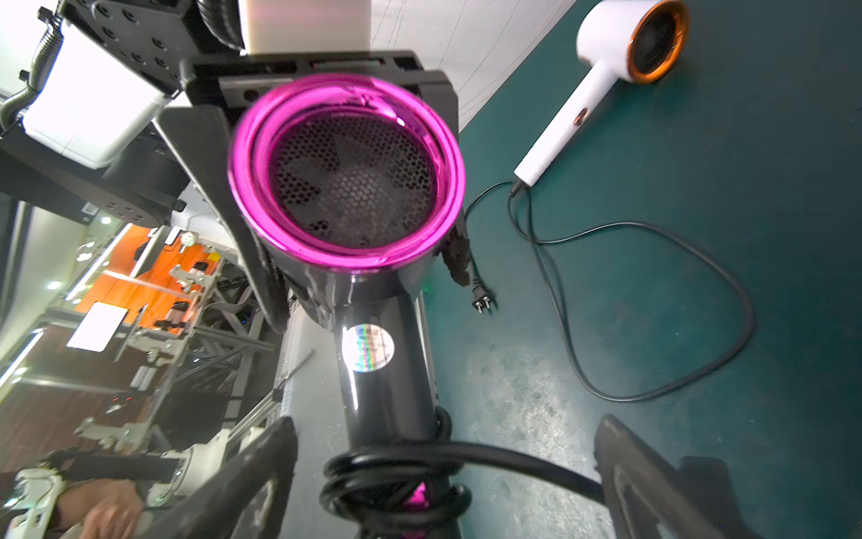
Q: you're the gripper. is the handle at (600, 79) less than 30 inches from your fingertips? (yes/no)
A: Yes
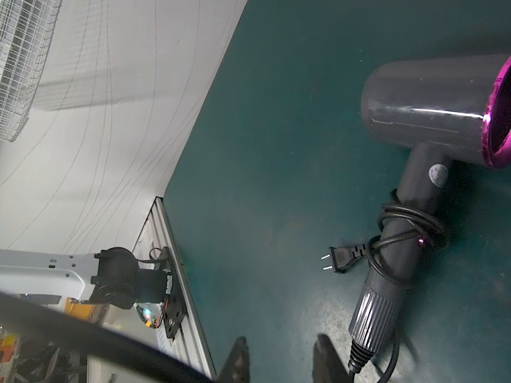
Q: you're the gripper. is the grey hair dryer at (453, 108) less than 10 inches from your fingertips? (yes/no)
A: Yes
